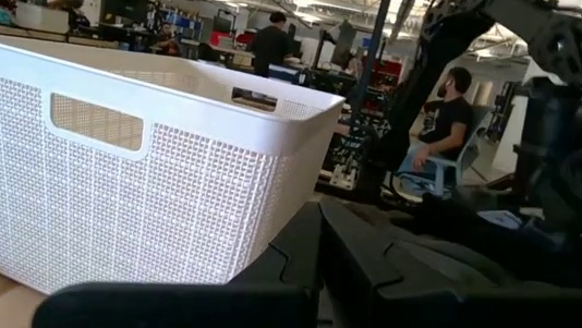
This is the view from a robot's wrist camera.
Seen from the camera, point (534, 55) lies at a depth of 38.9 centimeters.
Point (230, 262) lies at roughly 26.0 centimeters from the camera.
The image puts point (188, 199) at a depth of 25.3 centimeters.
